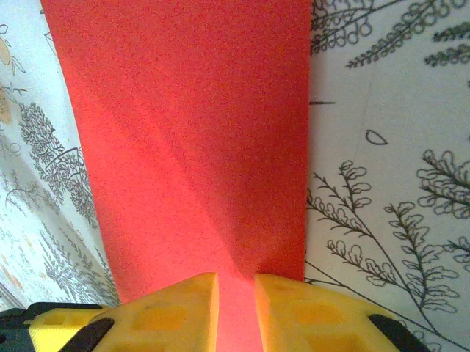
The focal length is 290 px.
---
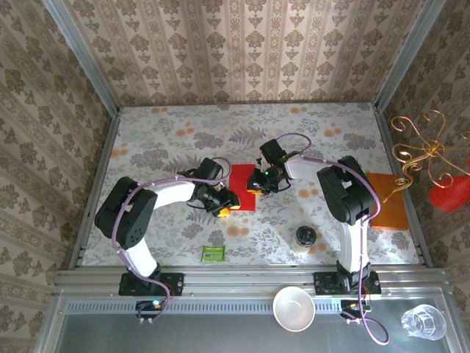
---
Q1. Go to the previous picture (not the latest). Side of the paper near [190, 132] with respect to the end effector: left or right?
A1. left

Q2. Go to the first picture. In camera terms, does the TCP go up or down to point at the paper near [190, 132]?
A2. up

